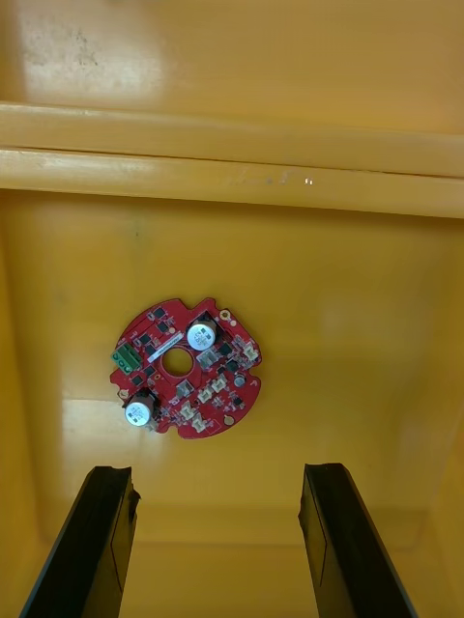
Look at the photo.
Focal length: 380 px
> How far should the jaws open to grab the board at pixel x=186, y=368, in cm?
8.3 cm
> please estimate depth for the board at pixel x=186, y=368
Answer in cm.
24.1 cm
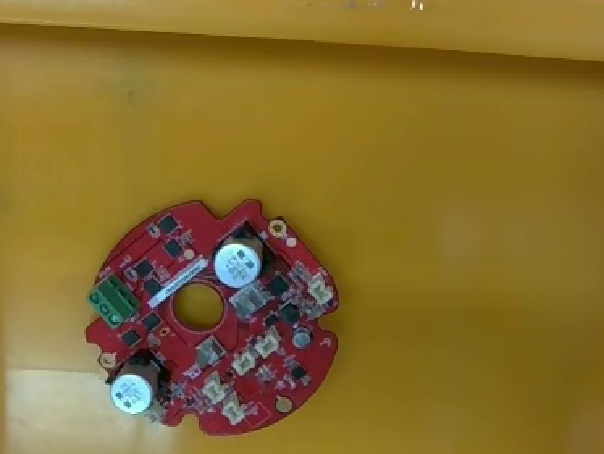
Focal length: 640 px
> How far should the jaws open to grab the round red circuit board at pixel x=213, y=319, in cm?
8.2 cm
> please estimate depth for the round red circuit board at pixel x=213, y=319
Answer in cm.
24.1 cm
